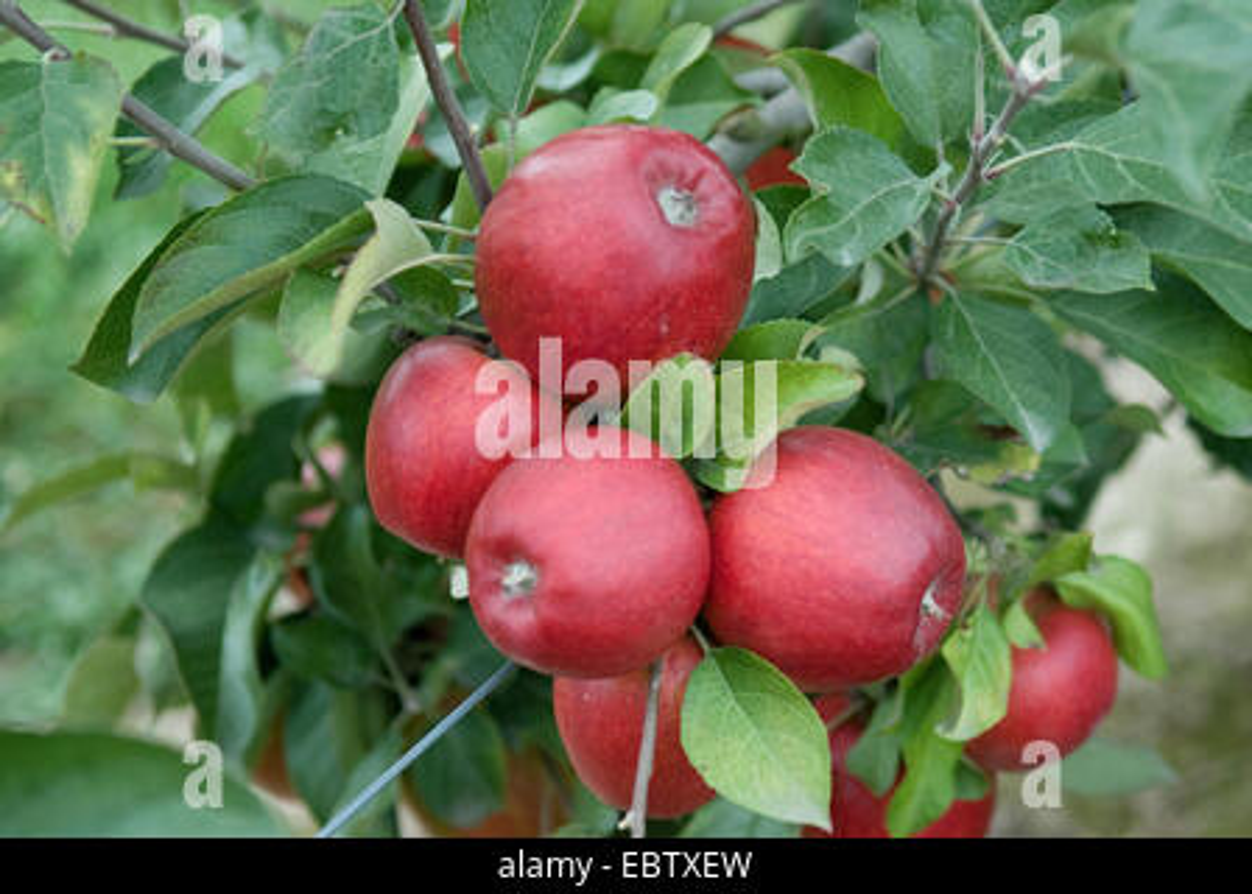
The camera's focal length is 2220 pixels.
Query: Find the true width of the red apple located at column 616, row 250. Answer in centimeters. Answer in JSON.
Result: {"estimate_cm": 7.7}
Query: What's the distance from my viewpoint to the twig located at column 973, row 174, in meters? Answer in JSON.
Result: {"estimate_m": 0.657}
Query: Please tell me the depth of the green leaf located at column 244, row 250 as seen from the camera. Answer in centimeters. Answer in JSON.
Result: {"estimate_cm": 61.9}
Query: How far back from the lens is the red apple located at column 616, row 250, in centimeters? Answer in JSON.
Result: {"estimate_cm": 59.6}
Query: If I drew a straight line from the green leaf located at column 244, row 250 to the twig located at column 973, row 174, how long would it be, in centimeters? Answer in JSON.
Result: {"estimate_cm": 21.5}
